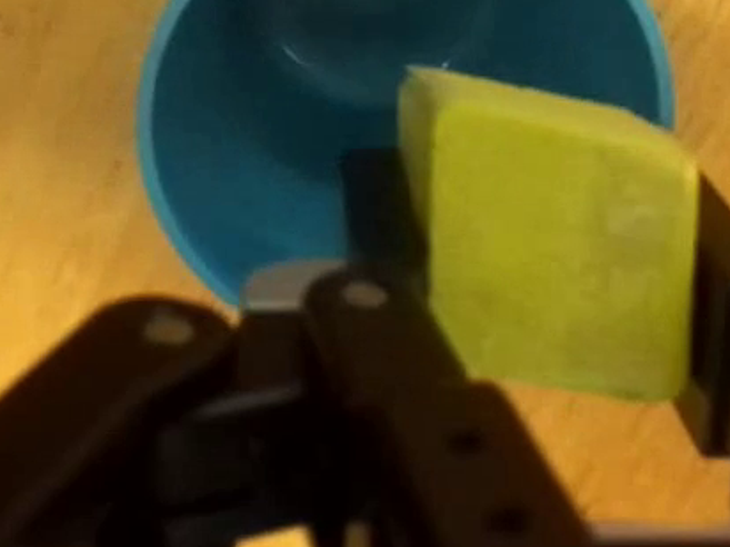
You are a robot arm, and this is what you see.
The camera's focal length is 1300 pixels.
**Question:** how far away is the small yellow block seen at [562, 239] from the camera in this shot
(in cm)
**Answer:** Seen from the camera, the small yellow block seen at [562, 239] lies at a depth of 14.6 cm.

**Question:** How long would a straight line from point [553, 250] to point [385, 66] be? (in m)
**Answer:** Going straight from point [553, 250] to point [385, 66] covers 0.123 m.

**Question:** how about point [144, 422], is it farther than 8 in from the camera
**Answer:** no

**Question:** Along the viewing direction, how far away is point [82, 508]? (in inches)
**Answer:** From where the picture was taken, point [82, 508] is about 3.8 in away.

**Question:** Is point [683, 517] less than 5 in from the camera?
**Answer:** no

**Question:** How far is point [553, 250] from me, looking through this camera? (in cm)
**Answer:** The camera is separated from point [553, 250] by 14.6 cm.

